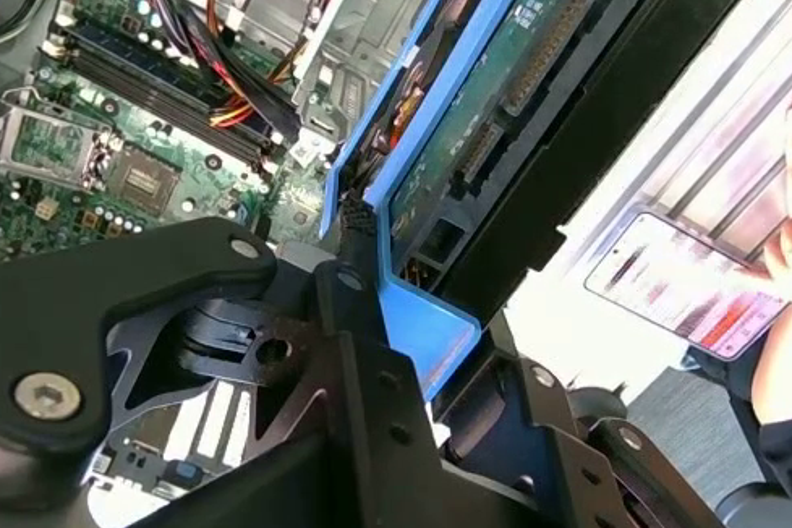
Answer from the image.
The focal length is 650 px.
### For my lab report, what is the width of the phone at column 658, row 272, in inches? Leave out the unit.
2.9

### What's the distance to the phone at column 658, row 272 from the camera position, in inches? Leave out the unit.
19.4

